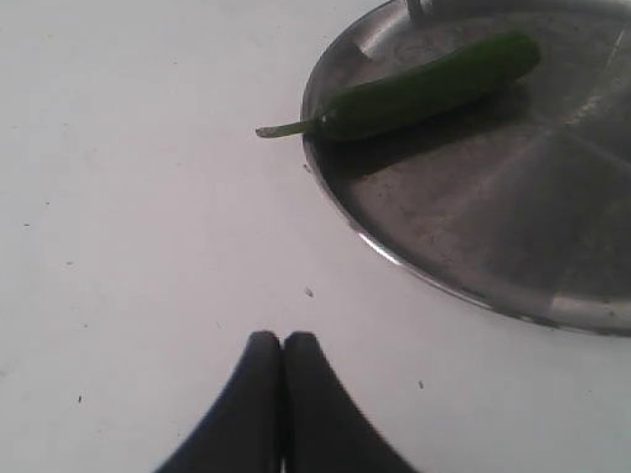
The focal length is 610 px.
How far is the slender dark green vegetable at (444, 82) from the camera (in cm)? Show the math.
Real size ≈ 12.5 cm
Endpoints: (301, 134), (538, 49)
Size in pixels = √((538 − 301)² + (134 − 49)²) = 252 px
Distance = focal length × real size ÷ size in pixels = 610 × 12.5 ÷ 252 = 30.3 cm
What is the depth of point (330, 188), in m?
0.277
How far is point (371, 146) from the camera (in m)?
0.302
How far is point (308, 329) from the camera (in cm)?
23.6
